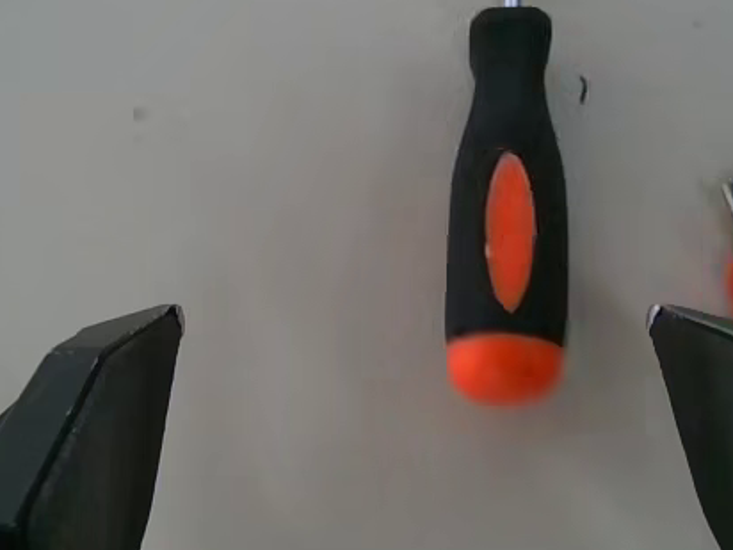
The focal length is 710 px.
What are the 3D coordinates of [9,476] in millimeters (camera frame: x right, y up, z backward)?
(-31, -18, -61)

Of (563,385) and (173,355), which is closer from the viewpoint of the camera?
(173,355)

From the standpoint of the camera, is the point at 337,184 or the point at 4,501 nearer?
the point at 4,501

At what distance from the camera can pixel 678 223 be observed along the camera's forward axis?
147 mm

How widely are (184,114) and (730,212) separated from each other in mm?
129

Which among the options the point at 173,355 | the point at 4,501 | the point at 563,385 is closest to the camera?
the point at 4,501

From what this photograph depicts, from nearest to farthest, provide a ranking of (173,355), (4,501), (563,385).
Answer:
(4,501) → (173,355) → (563,385)

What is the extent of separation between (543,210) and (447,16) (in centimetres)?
6.5

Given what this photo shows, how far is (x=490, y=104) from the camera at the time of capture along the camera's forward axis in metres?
0.15

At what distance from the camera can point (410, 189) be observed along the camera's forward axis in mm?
159

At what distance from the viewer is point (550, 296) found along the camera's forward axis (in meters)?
0.13

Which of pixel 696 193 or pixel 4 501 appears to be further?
pixel 696 193

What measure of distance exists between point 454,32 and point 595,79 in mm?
35

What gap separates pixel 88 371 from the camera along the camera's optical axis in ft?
0.24

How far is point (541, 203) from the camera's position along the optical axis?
0.13 m

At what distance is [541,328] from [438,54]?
3.02 inches

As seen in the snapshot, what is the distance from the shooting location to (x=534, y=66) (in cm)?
14.8

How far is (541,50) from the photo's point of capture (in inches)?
5.91

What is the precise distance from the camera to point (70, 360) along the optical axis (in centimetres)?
7.4

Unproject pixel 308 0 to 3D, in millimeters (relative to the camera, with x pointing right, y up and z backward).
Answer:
(-15, 71, -182)

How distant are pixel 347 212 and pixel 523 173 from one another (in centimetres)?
4.2

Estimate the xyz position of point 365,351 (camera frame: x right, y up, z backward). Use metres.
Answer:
(0.000, -0.016, -0.148)

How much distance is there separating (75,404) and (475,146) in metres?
0.10
